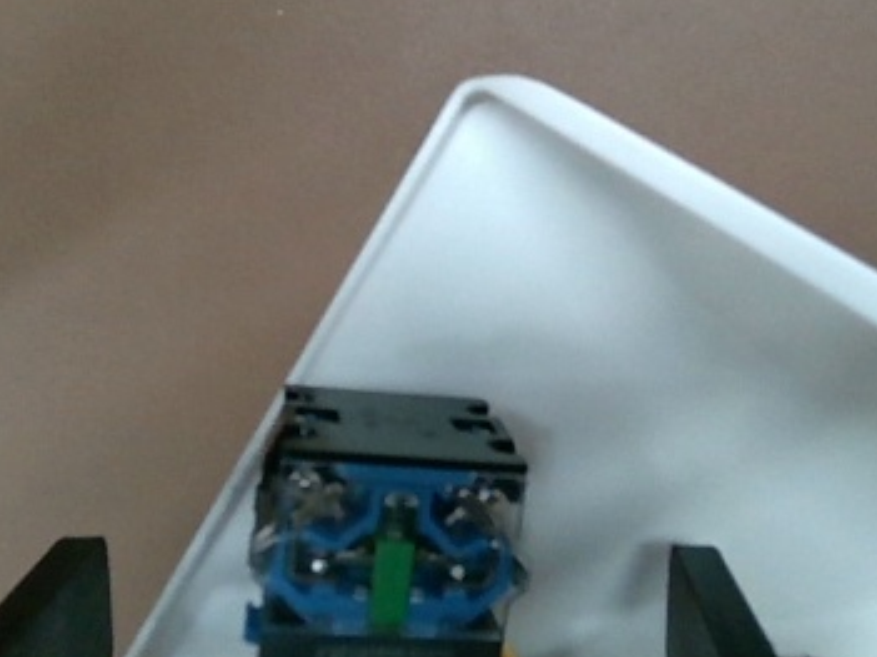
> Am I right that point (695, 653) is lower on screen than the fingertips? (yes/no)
yes
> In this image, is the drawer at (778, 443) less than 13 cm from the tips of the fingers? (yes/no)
yes
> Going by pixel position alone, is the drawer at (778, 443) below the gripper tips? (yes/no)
no
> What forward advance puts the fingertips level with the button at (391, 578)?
6 mm
